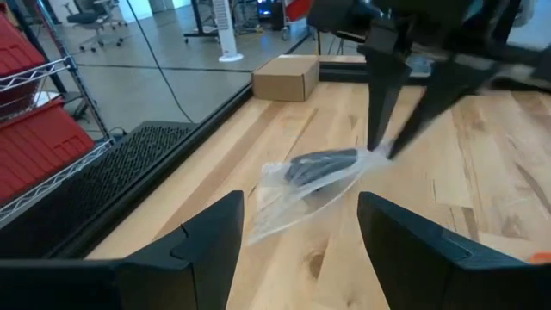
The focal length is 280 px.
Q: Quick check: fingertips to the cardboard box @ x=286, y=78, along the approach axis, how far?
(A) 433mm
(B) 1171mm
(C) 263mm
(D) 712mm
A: (A) 433mm
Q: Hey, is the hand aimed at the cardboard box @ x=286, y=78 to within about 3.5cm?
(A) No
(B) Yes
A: (B) Yes
